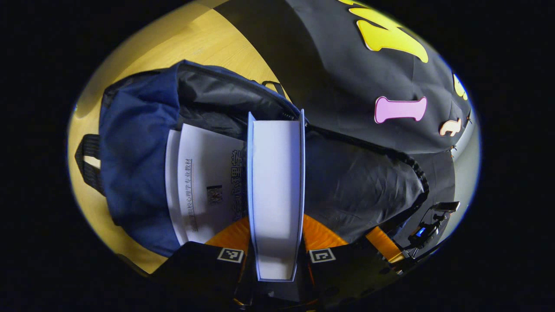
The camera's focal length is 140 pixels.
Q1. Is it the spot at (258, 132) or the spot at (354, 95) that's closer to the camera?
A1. The spot at (258, 132)

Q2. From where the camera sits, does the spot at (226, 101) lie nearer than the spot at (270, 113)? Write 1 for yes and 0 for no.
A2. 1

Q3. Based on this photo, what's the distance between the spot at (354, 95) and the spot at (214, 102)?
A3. About 45.8 cm

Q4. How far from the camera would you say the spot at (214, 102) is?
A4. About 13.5 cm

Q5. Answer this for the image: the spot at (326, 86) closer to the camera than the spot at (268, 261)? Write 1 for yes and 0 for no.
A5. 0

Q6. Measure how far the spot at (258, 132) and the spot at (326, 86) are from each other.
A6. About 42.2 cm

